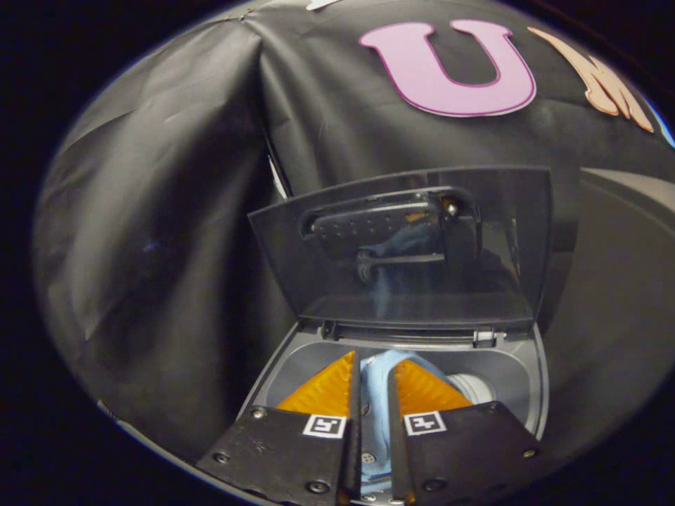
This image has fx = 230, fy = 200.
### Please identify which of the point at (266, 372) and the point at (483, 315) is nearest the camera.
The point at (483, 315).

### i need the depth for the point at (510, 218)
16.0 centimetres.

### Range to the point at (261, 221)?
28.3 centimetres.

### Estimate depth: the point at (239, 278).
37.7 centimetres.

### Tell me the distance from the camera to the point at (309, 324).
35.0 centimetres.

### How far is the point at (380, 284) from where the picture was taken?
26.0 centimetres.

